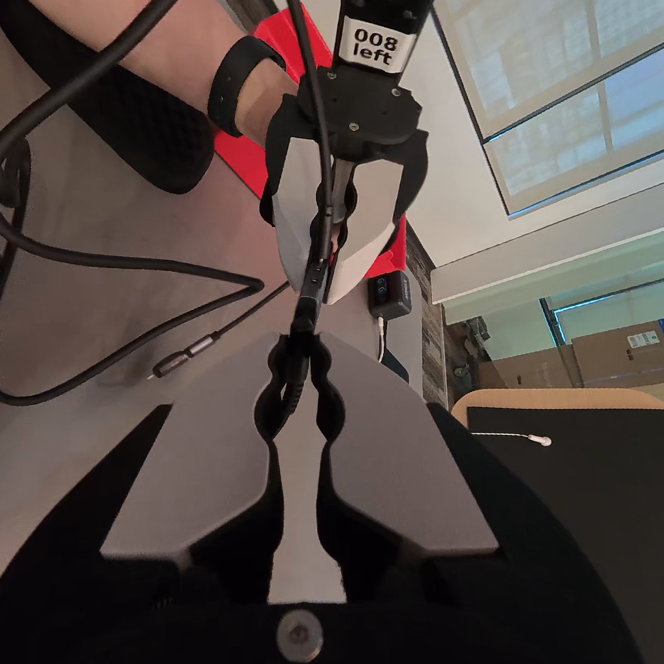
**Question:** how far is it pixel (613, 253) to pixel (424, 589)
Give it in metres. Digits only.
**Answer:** 3.934

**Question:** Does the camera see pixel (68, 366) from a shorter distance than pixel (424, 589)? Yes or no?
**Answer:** No

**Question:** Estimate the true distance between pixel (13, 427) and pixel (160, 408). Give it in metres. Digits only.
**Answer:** 0.200

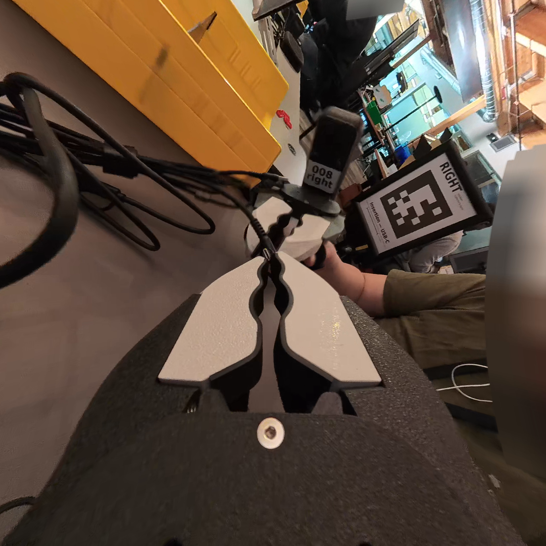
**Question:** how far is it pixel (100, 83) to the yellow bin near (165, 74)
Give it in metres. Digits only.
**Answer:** 0.074

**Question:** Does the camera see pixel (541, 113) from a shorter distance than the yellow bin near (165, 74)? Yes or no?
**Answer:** No

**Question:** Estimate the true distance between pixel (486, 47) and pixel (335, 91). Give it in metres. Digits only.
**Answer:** 5.042

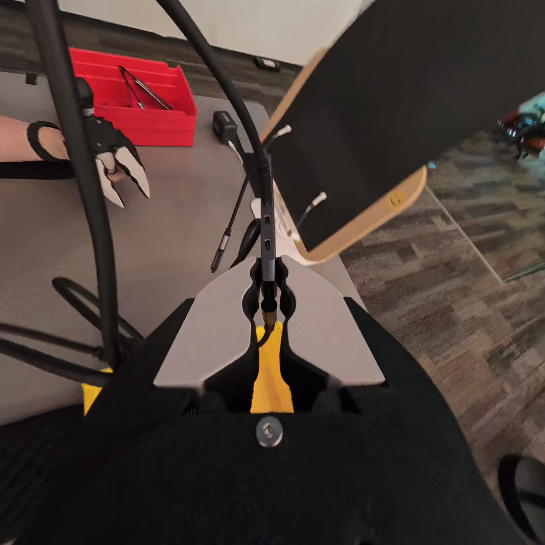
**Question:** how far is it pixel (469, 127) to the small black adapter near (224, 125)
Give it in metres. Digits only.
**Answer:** 0.585

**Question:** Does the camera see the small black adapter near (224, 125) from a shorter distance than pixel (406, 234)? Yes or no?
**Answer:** Yes

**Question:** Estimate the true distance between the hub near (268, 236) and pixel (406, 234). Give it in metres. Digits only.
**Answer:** 2.216

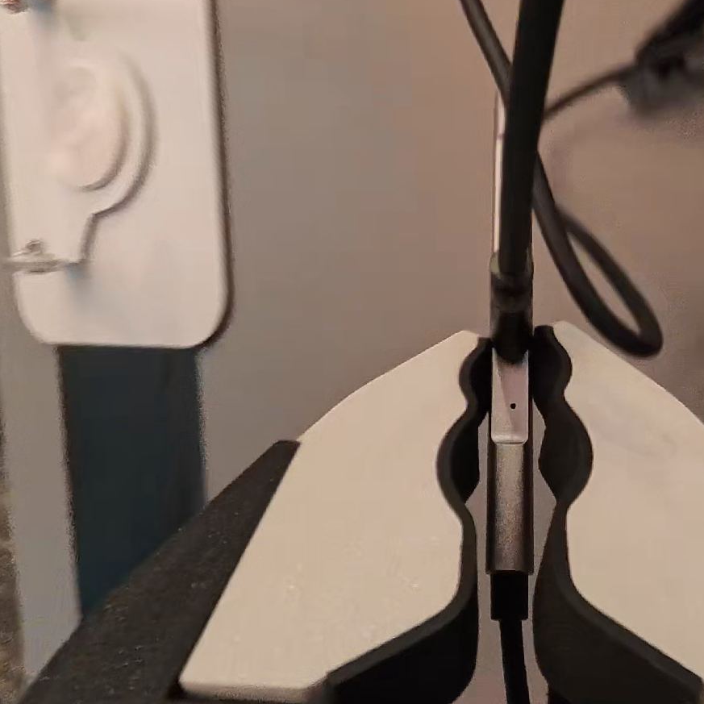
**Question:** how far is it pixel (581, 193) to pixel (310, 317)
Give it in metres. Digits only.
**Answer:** 0.140

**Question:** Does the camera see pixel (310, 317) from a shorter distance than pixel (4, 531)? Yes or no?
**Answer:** Yes

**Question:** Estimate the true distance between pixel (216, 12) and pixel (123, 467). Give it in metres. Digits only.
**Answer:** 0.245

